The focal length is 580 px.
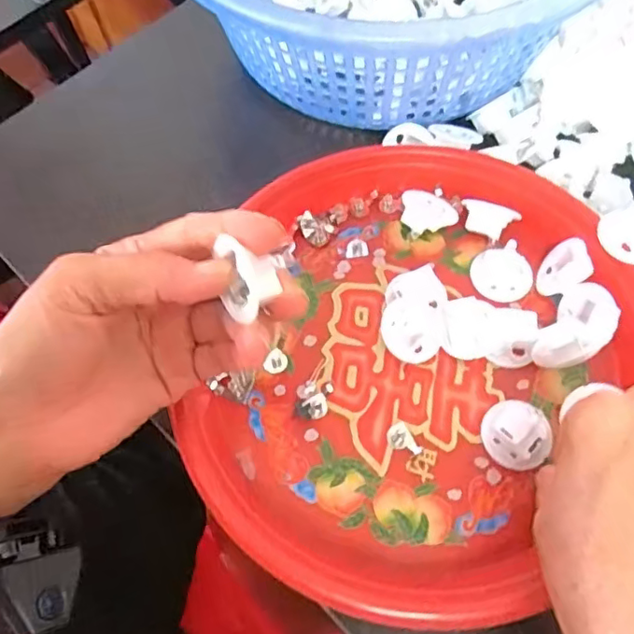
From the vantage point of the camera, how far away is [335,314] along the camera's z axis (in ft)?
1.049

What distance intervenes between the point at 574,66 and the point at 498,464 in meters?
0.252

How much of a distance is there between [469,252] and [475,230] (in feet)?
0.045

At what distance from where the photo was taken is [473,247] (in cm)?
33.4

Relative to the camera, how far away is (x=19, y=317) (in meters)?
0.208

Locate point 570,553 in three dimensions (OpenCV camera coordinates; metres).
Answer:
(0.078, 0.072, 0.181)

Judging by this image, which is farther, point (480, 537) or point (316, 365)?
point (316, 365)

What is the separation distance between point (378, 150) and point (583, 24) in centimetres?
16.4

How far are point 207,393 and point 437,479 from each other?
0.404 feet

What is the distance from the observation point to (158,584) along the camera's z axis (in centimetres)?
51.3

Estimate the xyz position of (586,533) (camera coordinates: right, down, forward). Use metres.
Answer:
(0.083, 0.066, 0.179)

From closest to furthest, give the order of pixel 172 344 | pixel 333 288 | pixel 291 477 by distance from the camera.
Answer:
pixel 172 344 → pixel 291 477 → pixel 333 288

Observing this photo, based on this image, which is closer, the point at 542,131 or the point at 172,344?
the point at 172,344

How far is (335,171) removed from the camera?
1.108 ft

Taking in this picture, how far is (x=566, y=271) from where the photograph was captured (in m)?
0.308

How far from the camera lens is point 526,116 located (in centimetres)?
34.8

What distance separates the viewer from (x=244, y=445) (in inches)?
11.57

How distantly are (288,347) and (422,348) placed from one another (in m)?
0.071

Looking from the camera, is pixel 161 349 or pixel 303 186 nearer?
pixel 161 349

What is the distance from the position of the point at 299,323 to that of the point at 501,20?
0.583 feet

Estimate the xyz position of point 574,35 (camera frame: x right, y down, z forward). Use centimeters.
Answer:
(16.5, -18.0, 36.6)

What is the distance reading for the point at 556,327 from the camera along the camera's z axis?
291 millimetres

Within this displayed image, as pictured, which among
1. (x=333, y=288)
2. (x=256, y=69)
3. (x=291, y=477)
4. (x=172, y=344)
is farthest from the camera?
(x=256, y=69)
